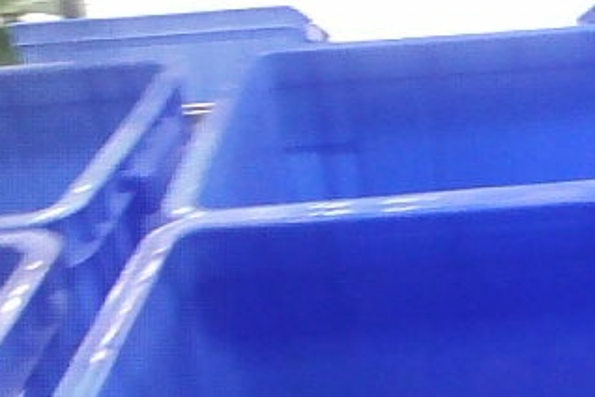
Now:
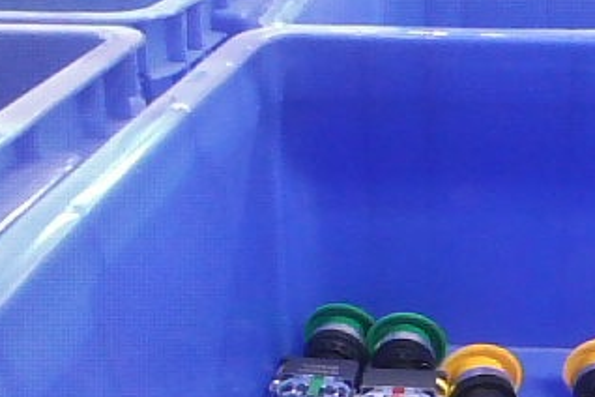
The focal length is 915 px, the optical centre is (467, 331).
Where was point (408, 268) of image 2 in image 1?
out of view
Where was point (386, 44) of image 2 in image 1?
[287, 226]
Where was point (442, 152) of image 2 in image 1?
[349, 309]
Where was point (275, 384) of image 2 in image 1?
out of view
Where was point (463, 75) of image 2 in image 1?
[359, 245]
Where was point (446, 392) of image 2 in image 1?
out of view
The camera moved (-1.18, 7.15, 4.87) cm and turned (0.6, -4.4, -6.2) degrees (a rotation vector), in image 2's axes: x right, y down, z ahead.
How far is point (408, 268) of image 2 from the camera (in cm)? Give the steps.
In image 1: out of view, so can't triangulate
Estimated depth ≈ 45.0 cm
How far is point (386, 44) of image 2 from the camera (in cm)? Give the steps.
In image 1: (287, 226)
Lens distortion: small
Corrected for the turn = (287, 226) rotated by (-0.6, 4.4, 6.2) degrees = (371, 222)
Disparity in y = 222 - 44 = 178 px
Pixels from centre = 222 - 331 = -109 px
Depth = (focal length * move down - pixels from centre * move ahead) / disparity = (915 * 7.15 - (-109) * 4.87) / 178 = (6542.25 - (-530.83)) / 178 = 7073.08 / 178 = 39.7 cm
